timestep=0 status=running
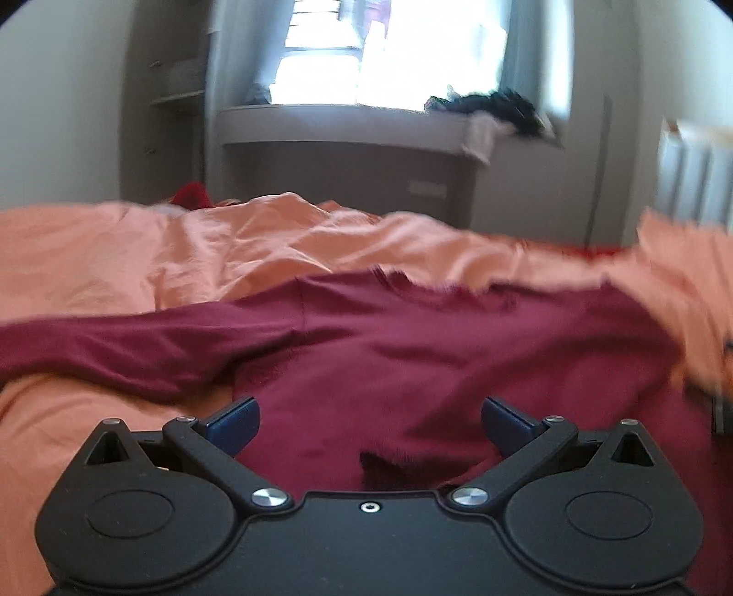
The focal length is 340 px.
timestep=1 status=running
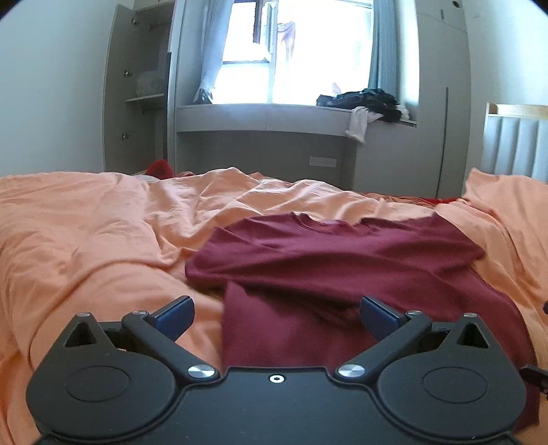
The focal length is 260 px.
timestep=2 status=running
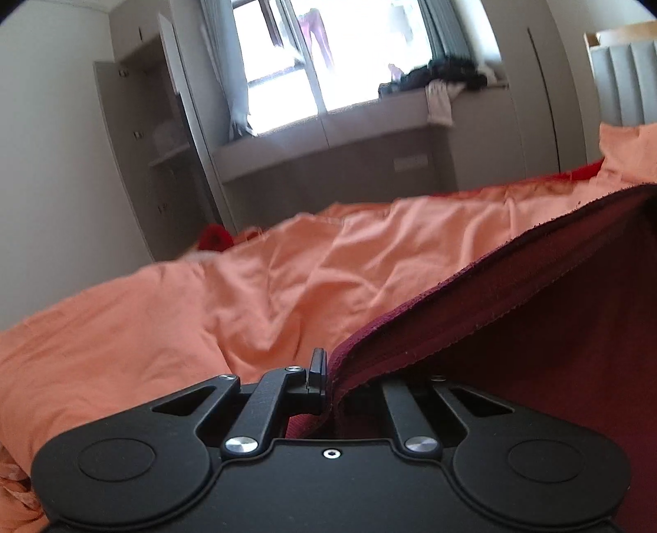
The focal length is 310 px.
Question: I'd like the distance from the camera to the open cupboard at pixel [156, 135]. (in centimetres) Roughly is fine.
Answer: 176

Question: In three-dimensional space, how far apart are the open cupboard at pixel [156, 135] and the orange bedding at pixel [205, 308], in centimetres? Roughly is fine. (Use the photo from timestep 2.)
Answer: 192

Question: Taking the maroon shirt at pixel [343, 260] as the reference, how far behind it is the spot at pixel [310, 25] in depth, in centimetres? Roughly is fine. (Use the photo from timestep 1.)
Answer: 175

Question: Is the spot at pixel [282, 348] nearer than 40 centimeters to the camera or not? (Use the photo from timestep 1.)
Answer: yes

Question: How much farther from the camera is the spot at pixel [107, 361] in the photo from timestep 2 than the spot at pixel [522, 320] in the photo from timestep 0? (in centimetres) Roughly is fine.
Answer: 6

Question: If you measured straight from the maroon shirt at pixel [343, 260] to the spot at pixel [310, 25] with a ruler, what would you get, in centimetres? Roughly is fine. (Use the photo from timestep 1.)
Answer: 291

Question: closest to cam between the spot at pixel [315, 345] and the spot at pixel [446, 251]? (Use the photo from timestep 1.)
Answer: spot at pixel [315, 345]

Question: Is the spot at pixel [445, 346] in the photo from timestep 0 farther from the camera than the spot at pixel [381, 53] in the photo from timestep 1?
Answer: no

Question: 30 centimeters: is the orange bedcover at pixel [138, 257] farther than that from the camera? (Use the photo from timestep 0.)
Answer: yes

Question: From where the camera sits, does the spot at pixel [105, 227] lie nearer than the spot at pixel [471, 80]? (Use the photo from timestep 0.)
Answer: yes

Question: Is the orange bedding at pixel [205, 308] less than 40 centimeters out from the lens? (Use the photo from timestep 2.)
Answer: no

